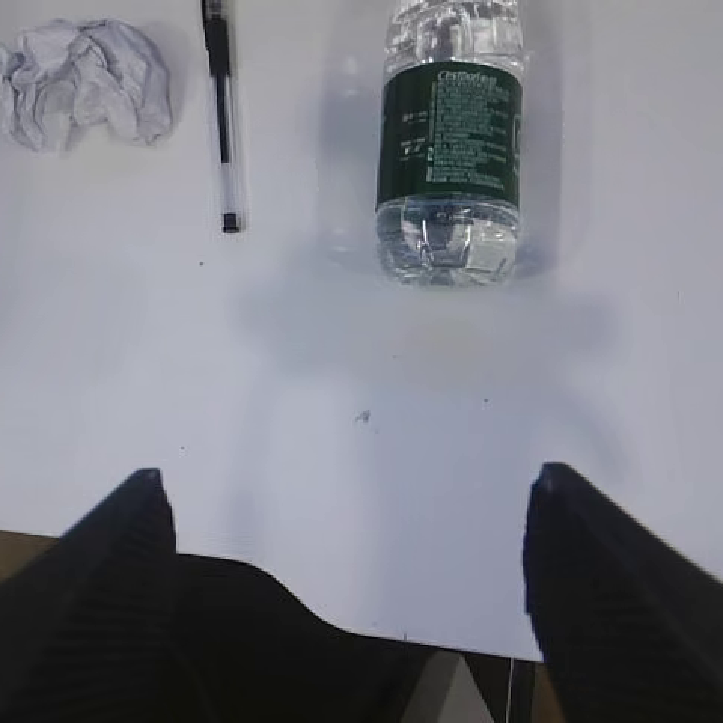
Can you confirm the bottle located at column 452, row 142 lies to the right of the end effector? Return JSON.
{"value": true}
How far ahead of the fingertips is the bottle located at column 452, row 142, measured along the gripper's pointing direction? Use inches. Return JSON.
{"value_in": 7.6}
